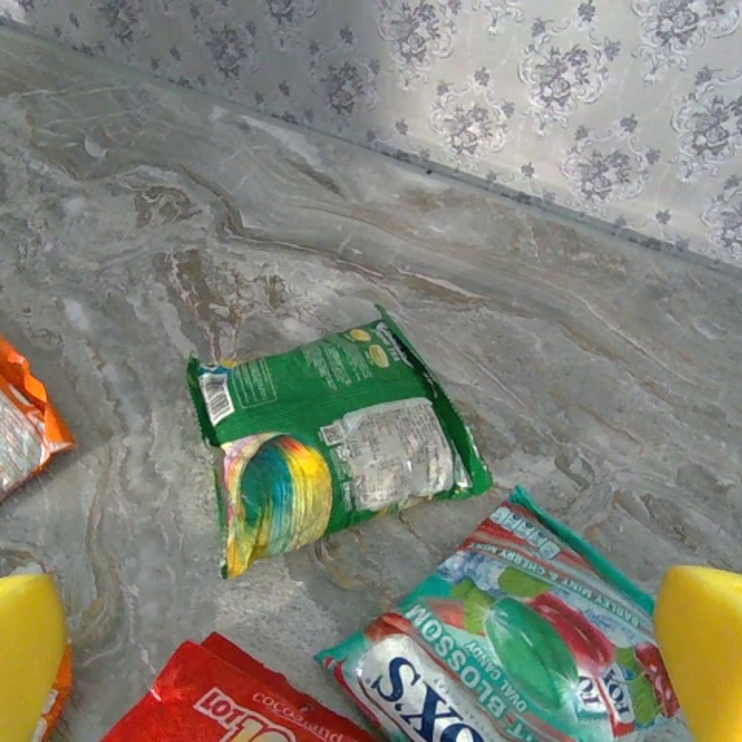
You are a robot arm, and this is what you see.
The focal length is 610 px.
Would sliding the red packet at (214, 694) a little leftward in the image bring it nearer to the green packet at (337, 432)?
no
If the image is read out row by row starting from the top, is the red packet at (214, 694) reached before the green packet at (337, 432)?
no
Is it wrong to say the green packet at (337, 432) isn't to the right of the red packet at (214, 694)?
yes
